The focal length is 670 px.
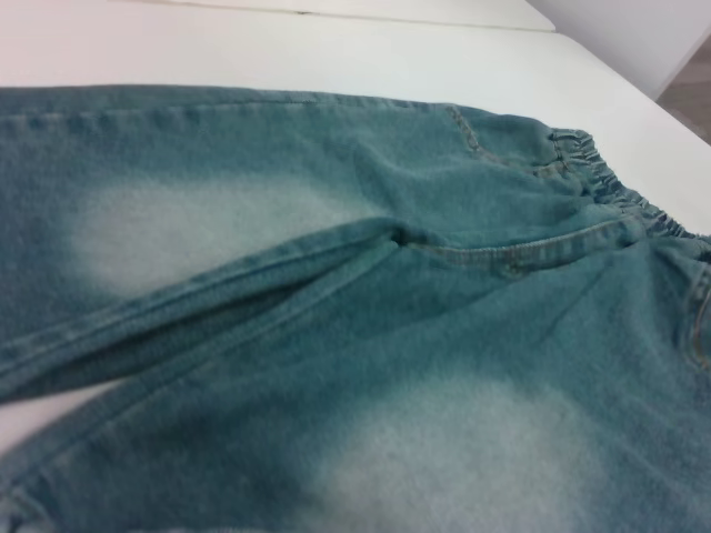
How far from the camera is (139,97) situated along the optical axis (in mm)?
361

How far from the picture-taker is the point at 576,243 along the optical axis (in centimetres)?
42.5

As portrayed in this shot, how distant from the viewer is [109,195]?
308 mm

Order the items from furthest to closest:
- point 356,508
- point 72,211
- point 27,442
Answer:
point 72,211
point 356,508
point 27,442

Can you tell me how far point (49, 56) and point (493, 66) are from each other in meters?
0.44

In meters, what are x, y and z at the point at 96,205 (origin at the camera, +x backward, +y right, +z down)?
(-0.300, -0.111, -0.028)

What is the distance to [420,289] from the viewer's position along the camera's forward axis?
33.2 cm

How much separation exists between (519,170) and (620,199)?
7.6 centimetres

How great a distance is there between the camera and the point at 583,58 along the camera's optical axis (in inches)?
32.73

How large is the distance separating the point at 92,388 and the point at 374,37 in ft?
1.47

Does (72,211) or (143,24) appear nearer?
(72,211)

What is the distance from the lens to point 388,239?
329mm

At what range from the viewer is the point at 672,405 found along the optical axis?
0.37 metres

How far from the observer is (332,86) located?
1.606 feet

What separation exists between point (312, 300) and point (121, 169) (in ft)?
0.38

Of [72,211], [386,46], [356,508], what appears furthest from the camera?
[386,46]

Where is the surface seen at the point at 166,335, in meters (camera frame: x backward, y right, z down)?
(-0.250, -0.067, 0.024)

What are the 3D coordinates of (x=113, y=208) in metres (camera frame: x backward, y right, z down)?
(-0.304, -0.105, -0.028)

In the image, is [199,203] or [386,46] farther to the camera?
[386,46]

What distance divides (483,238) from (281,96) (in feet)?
0.51

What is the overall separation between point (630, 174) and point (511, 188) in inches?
8.05

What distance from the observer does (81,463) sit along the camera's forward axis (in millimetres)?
209

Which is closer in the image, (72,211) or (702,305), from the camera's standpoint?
(72,211)
